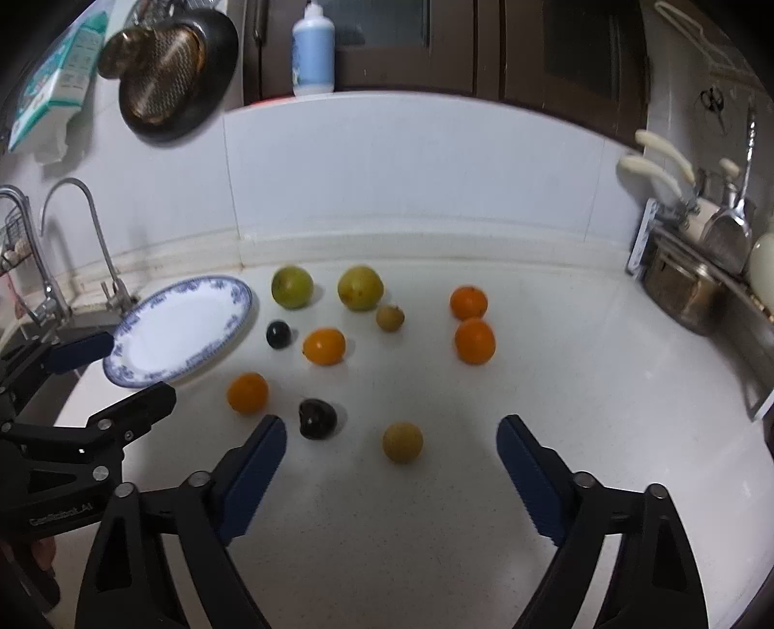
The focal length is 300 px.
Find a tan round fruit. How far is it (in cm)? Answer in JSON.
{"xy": [401, 442], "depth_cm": 18.2}
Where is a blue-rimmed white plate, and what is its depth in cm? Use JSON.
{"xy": [184, 324], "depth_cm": 30.0}
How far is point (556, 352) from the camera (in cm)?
28.0
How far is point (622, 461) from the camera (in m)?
0.175
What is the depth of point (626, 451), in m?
0.181
